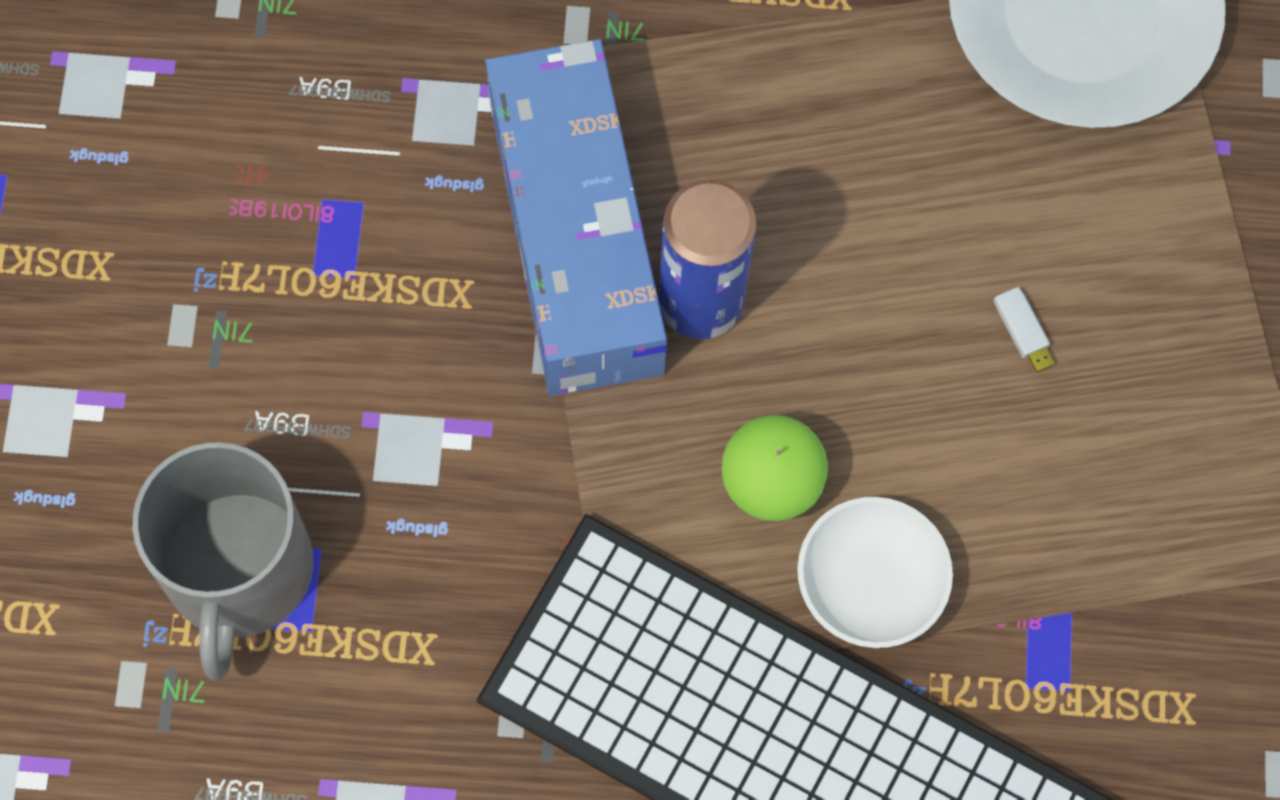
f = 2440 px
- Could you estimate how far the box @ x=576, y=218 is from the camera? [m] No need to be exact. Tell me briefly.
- About 1.5 m from the camera.
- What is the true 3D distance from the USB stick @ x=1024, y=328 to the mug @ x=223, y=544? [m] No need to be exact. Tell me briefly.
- roughly 0.5 m
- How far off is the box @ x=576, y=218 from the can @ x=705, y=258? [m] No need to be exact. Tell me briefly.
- I'd say 0.1 m.
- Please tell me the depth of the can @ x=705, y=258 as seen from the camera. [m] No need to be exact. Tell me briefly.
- Roughly 1.4 m.
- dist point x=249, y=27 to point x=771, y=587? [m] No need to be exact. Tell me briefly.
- ~0.5 m
